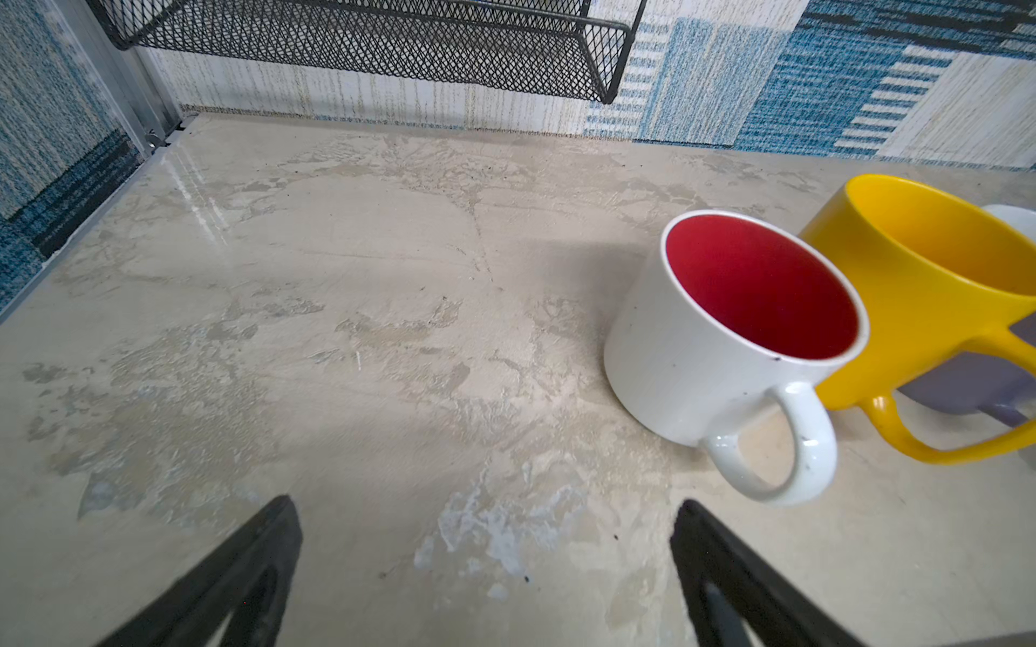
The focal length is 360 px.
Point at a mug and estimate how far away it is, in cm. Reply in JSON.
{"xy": [728, 335], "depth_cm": 13.1}
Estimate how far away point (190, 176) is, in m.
0.284
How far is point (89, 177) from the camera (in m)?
0.314
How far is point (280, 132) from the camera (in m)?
0.336
